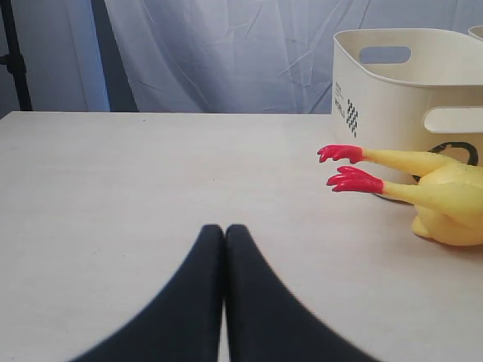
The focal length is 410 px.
Operator: Which edge of the photo, left or right, is the red feet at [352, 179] farther from? Return JSON.
Robot: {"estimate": "left"}
Operator: Which side of the photo is the red feet not on, right or left? Return JSON.
Robot: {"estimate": "left"}
